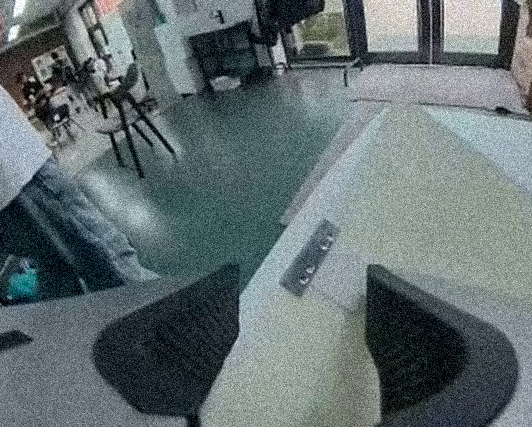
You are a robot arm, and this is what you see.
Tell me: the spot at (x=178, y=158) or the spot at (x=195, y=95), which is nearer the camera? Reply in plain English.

Going with the spot at (x=178, y=158).

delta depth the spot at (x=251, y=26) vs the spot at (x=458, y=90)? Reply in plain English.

The gap is 0.81m.

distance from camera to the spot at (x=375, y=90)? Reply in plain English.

1.89m or so.

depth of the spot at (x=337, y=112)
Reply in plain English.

1.85m from the camera.

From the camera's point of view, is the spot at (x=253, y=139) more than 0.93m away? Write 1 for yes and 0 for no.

1

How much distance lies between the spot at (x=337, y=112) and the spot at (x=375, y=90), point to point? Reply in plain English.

Best guess: 0.45m.

